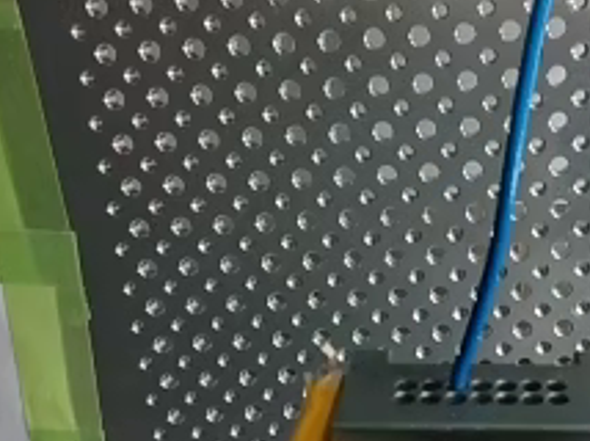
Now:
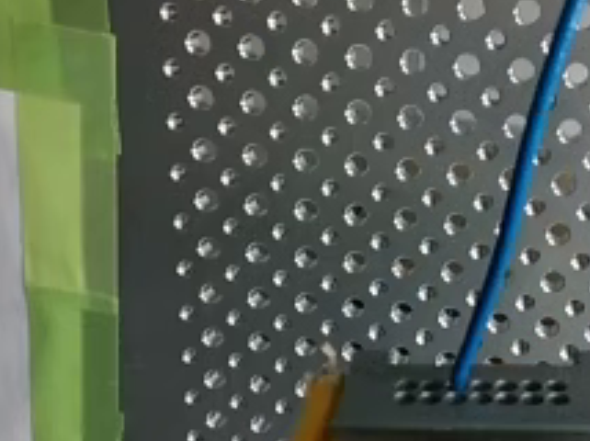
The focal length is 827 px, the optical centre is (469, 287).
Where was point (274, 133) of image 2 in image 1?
[209, 286]
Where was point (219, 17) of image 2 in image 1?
[154, 207]
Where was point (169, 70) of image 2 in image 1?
[121, 250]
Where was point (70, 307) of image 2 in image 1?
out of view
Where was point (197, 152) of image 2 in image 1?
[151, 309]
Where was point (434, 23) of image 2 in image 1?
[318, 191]
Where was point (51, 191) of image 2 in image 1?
[39, 354]
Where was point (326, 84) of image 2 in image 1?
[244, 244]
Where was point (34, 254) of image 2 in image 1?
[32, 404]
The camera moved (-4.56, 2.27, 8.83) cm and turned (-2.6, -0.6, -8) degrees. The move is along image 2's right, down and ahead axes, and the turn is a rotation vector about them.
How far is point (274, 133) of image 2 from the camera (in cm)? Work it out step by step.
In image 1: (209, 286)
Lens distortion: small
Without the rotation = (209, 286) rotated by (2.6, 0.6, 8) degrees = (223, 213)
Shift in y = 213 - 133 = 80 px
Pixels from centre = 213 - 287 = -74 px
Depth = (focal length · move down - pixels from centre · move ahead) / shift = (827 · 2.27 - (-74) · 8.83) / 80 = (1877.29 - (-653.42)) / 80 = 2530.71 / 80 = 31.6 cm
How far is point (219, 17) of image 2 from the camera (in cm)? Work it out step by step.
In image 1: (154, 207)
Lens distortion: small
Without the rotation = (154, 207) rotated by (2.6, 0.6, 8) degrees = (179, 127)
Shift in y = 127 - 17 = 110 px
Pixels from centre = 127 - 287 = -160 px
Depth = (focal length · move down - pixels from centre · move ahead) / shift = (827 · 2.27 - (-160) · 8.83) / 110 = (1877.29 - (-1412.8)) / 110 = 3290.09 / 110 = 29.9 cm
